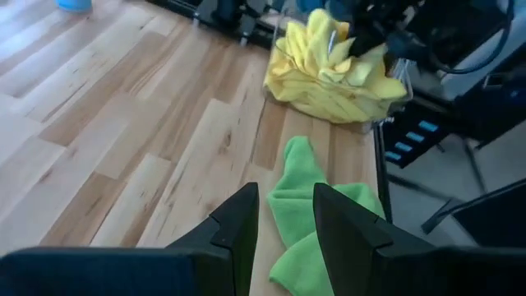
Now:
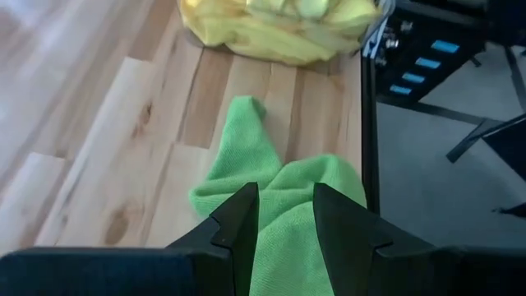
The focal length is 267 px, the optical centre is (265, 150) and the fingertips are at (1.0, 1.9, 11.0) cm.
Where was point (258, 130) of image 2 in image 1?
[312, 160]
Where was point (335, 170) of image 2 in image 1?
[367, 194]
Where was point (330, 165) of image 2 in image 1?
[364, 190]
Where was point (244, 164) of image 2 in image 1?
[303, 182]
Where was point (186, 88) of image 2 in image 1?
[255, 126]
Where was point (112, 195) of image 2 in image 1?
[205, 192]
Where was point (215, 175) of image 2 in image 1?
[284, 186]
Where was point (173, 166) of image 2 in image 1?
[248, 178]
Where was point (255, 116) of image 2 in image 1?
[310, 150]
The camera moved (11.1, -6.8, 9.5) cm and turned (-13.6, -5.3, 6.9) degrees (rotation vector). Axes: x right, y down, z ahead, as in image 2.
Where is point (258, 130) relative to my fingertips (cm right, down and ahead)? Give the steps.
In image 1: (312, 160)
Lens distortion: small
Corrected for the turn = (312, 160) rotated by (13.6, 5.3, -6.9) degrees = (336, 88)
Parallax in x = 336 - 258 = 78 px
Pixels from centre = 336 - 265 = 71 px
Depth = (focal length * move right - pixels from centre * move ahead) / parallax = (267 * 11.1 - 71 * 9.5) / 78 = (2963.7 - 674.5) / 78 = 2289.2 / 78 = 29.3 cm
Right of the camera = (x - centre x) * depth / focal length = (258 - 265) * 29.3 / 267 = -0.8 cm
Down from the camera = (y - centre y) * depth / focal length = (130 - 150) * 29.3 / 267 = -2.2 cm
Offset = (right, down, depth) - fingertips = (-0.8, -2.2, 29.3) - (1.0, 1.9, 11.0) = (-1.8, -4.1, 18.3) cm
Is that point where the fingertips would close? no
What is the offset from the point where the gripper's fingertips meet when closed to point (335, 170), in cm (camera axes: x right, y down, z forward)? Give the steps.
In image 1: (367, 194)
Lens distortion: small
Corrected for the turn = (367, 194) rotated by (13.6, 5.3, -6.9) degrees = (397, 116)
Parallax in x = 397 - 335 = 62 px
Pixels from centre = 397 - 265 = 132 px
Depth = (focal length * move right - pixels from centre * move ahead) / parallax = (267 * 11.1 - 132 * 9.5) / 62 = (2963.7 - 1254) / 62 = 1709.7 / 62 = 27.6 cm
Right of the camera = (x - centre x) * depth / focal length = (335 - 265) * 27.6 / 267 = 7.2 cm
Down from the camera = (y - centre y) * depth / focal length = (170 - 150) * 27.6 / 267 = 2.1 cm
Offset = (right, down, depth) - fingertips = (7.2, 2.1, 27.6) - (1.0, 1.9, 11.0) = (6.2, 0.2, 16.6) cm
Is that point where the fingertips would close? no
